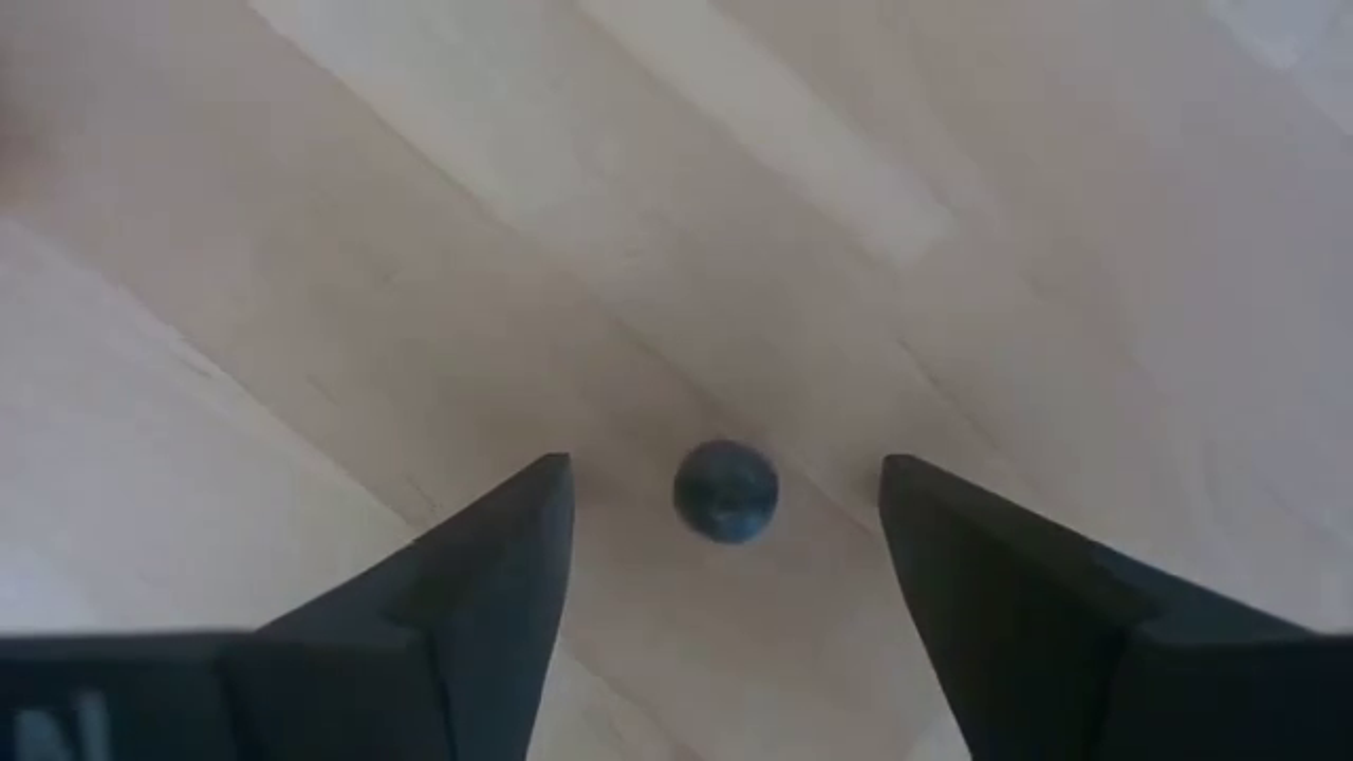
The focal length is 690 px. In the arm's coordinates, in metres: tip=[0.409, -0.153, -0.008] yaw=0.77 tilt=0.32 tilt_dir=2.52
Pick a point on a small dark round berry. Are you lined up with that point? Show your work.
Small dark round berry: pixel (724, 497)
Going straight down, the gripper lands at: (742, 497)
Offset right in the picture ≈ -0.003 m
Offset up in the picture ≈ 0.000 m
Picture right, in the arm's axes = (cos(yaw), sin(yaw)) = (cos(0.77), sin(0.77)) = (0.718, 0.696)
Picture up, in the arm's axes = (-sin(yaw), cos(yaw)) = (-0.696, 0.718)
Move = offset right × picture right + offset up × picture up = -0.003 × (0.718, 0.696) + 0.000 × (-0.696, 0.718) = (-0.002, -0.002) m
New position = tip + move = (0.409, -0.153) + (-0.002, -0.002) = (0.407, -0.155) m
Length of the move = √((-0.002)² + (-0.002)²) = 0.003 m
Lined up (within 0.02 m)? 0.003 < 0.02, so yes
